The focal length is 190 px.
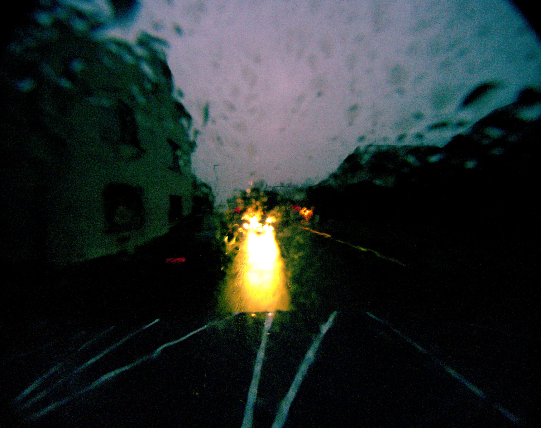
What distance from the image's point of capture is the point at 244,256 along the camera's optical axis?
25.4 ft

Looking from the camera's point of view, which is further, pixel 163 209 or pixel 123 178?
pixel 163 209

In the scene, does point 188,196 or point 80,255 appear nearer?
point 80,255

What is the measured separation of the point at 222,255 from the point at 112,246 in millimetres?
3473

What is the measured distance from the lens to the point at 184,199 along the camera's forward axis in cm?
1097

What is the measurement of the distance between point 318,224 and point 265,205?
34.3 meters

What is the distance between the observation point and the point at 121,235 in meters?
6.15

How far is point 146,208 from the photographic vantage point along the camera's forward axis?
24.5 feet

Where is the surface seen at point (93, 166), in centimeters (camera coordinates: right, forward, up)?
(-484, 516, 133)

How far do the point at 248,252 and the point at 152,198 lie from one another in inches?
180

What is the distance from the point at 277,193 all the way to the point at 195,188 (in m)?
15.5

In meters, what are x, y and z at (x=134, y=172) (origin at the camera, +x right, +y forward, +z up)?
(-4.90, 6.80, 1.57)

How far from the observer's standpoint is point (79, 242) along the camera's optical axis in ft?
15.6

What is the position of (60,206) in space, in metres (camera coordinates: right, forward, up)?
(-4.81, 4.33, 0.22)

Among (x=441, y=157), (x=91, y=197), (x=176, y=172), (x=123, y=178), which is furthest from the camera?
(x=441, y=157)

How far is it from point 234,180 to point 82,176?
3274 centimetres

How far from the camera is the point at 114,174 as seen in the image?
5862 mm

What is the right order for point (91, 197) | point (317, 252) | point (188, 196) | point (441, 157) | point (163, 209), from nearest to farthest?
point (91, 197) → point (317, 252) → point (163, 209) → point (188, 196) → point (441, 157)

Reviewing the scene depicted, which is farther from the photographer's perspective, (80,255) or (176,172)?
(176,172)

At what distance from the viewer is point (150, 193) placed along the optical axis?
7.70 meters

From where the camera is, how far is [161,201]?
847cm

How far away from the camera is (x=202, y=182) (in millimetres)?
36632

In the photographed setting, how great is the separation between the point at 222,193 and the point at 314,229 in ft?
75.6
